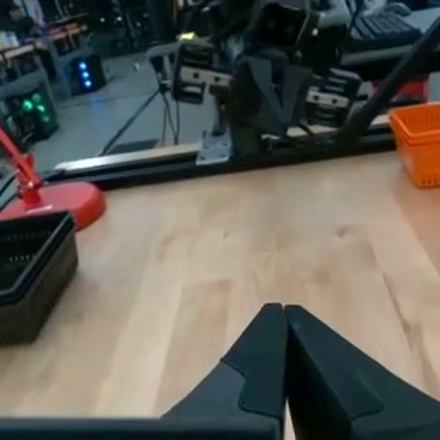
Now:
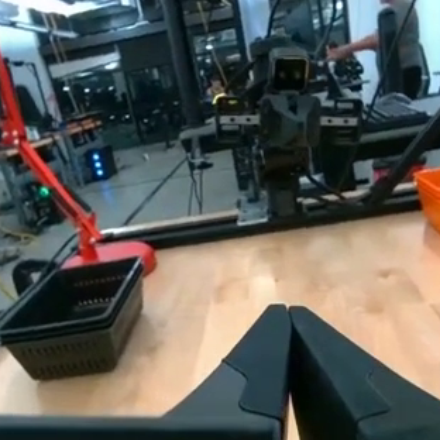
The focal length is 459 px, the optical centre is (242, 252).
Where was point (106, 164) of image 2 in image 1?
[94, 74]
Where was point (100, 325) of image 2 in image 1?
[9, 299]
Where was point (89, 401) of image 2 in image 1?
[5, 375]
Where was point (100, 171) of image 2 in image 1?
[88, 82]
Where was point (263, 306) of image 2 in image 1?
[204, 267]
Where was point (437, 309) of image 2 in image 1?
[389, 280]
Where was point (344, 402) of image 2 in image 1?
on the gripper
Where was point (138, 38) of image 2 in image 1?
out of view
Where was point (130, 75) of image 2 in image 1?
out of view
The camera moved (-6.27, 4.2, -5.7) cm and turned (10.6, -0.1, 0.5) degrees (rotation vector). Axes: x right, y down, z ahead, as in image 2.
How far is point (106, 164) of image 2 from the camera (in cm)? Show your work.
Same point in image 1: (94, 74)
Lens distortion: small
Without the rotation = (94, 74) rotated by (-10.6, 0.1, -0.5) degrees = (101, 167)
Parallax in x = 101 - 106 = -5 px, too small to triangulate
Depth ≈ 436.1 cm
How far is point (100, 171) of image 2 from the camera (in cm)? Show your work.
Same point in image 1: (88, 82)
Lens distortion: small
Without the rotation = (88, 82) rotated by (-10.6, 0.1, -0.5) degrees = (95, 175)
Parallax in x = 95 - 100 = -5 px, too small to triangulate
Depth ≈ 434.4 cm
